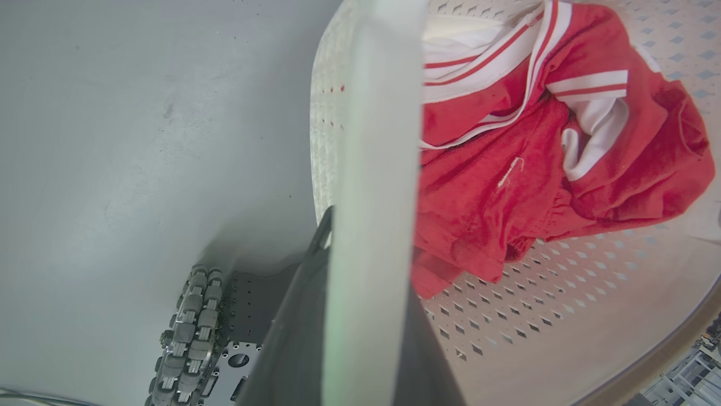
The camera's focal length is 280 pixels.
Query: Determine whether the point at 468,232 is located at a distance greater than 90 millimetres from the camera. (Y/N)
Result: Y
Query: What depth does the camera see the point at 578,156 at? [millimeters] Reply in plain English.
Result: Roughly 196 millimetres from the viewpoint.
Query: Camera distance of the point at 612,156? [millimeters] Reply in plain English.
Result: Depth: 184 millimetres.
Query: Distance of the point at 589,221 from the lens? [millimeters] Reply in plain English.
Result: That's 216 millimetres.
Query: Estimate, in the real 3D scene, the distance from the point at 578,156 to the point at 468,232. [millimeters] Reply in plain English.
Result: Somewhere around 95 millimetres.
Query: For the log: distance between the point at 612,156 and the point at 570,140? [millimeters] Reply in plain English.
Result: 28 millimetres or so.
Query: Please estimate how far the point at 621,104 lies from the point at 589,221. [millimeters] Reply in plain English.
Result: Close to 91 millimetres.
